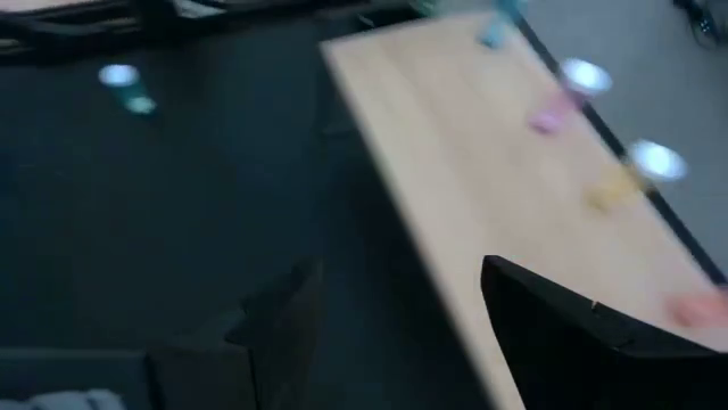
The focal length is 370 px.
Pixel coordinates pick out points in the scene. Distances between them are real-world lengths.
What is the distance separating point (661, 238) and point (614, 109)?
1.747 metres

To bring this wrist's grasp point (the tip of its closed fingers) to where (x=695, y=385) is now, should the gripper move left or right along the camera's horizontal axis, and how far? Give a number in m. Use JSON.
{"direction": "right", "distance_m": 0.029}

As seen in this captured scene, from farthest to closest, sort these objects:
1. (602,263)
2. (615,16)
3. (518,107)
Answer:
(615,16) > (518,107) > (602,263)

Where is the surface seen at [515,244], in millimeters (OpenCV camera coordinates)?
(114, 29, 279)

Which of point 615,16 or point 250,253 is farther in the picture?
point 615,16

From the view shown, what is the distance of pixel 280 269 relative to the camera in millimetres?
401

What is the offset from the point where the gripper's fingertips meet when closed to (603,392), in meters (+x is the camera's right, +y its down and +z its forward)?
(0.028, 0.011, -0.050)

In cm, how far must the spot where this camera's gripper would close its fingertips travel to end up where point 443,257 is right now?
16.7

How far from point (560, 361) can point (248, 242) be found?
0.380 metres

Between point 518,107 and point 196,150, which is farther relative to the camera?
point 196,150

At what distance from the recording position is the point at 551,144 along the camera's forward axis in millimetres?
321

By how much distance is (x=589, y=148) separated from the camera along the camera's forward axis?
323 millimetres

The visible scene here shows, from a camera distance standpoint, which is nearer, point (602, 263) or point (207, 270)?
point (602, 263)

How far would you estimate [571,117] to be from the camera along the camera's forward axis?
335 millimetres

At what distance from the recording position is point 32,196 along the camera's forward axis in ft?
1.333

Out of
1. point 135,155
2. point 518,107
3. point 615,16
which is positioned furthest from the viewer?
point 615,16

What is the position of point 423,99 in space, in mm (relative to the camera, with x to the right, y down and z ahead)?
(51, -95, 327)

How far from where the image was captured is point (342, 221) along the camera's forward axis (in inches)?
16.99

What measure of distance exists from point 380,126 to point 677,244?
0.257 m

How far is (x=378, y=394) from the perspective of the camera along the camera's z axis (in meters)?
0.359

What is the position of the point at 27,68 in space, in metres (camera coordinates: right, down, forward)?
(-0.438, -0.178, 0.472)

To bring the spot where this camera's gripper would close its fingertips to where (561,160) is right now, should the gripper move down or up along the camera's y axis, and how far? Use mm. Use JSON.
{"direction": "up", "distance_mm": 59}

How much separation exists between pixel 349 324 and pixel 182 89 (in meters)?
0.373

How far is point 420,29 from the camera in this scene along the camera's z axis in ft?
1.190

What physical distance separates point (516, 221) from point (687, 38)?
97.71 inches

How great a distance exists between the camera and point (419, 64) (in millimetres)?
344

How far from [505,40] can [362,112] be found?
17.6 cm
